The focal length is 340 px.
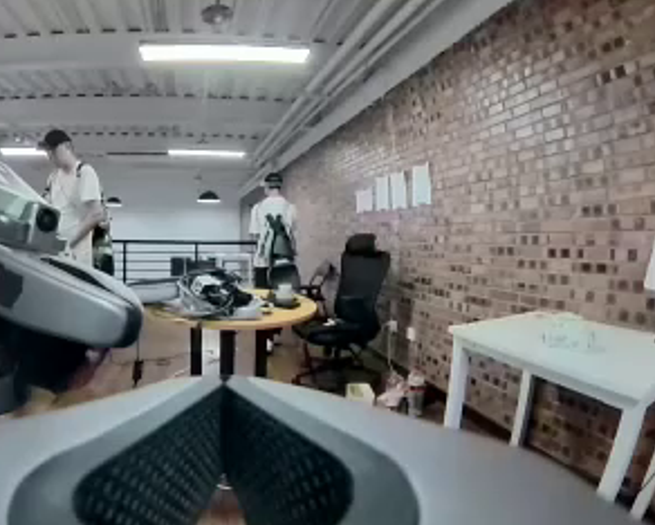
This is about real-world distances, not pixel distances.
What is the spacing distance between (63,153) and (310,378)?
2.295 m

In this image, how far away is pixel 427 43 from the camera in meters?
2.183

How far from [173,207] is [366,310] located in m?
3.498

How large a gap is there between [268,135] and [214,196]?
3.990ft

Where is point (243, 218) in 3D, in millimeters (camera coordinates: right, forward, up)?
(-1306, 5193, 682)

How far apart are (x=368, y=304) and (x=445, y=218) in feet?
2.578

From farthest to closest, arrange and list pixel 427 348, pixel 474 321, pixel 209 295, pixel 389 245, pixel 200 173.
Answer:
pixel 200 173
pixel 389 245
pixel 427 348
pixel 474 321
pixel 209 295

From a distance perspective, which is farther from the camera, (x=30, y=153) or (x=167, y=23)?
(x=30, y=153)

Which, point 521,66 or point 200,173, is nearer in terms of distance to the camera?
point 521,66

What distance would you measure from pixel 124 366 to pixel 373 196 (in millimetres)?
2601

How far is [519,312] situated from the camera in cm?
178.0

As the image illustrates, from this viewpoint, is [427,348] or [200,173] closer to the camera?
[427,348]

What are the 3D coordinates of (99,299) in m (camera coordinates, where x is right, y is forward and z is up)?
(-0.106, 0.137, -0.021)

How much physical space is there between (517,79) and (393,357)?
215.1cm

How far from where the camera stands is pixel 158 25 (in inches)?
85.79

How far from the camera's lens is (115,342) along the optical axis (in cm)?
14.3

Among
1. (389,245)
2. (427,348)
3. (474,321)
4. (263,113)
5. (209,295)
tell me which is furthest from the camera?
(263,113)

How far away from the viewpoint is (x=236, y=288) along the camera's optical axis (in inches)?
61.78

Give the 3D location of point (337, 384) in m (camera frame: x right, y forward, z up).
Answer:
(0.091, 2.401, -0.853)

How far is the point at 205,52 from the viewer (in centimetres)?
183.0

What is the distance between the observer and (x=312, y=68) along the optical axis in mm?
3138

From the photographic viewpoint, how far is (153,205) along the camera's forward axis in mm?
4492

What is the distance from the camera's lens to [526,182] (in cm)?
168.7
